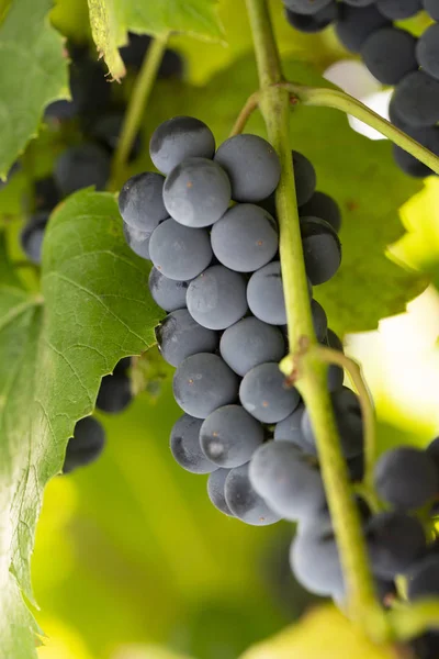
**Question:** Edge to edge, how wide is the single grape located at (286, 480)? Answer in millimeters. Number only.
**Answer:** 16

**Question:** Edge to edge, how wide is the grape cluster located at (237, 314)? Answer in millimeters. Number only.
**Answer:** 41

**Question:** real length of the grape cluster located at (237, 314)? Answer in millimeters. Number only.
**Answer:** 89

